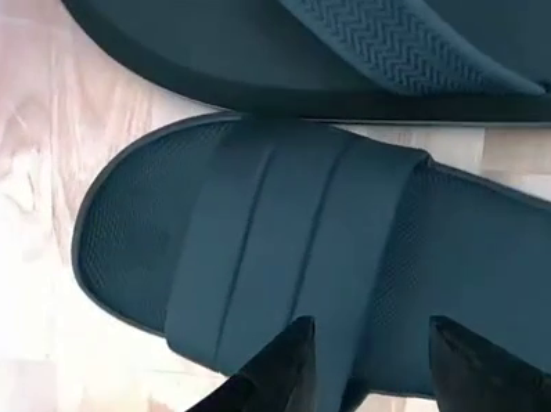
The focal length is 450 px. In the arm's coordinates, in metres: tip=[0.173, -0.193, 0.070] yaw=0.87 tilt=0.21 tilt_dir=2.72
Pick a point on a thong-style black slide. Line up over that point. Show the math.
Thong-style black slide: at (413, 57)
Where the gripper would land: (372, 307)
Offset right in the image ≈ 0.013 m
Offset up in the image ≈ 0.076 m
Image right, in the arm's axes = (cos(yaw), sin(yaw)) = (cos(0.87), sin(0.87)) = (0.645, 0.764)
Image up, in the arm's axes = (-sin(yaw), cos(yaw)) = (-0.764, 0.645)
Move = offset right × image right + offset up × image up = 0.013 × (0.645, 0.764) + 0.076 × (-0.764, 0.645) = (-0.050, 0.059) m
New position = tip + move = (0.173, -0.193) + (-0.050, 0.059) = (0.123, -0.134) m
Length of the move = √((-0.050)² + 0.059²) = 0.077 m
Lined up before the move (within 0.02 m)? 0.077 ≥ 0.02, so no
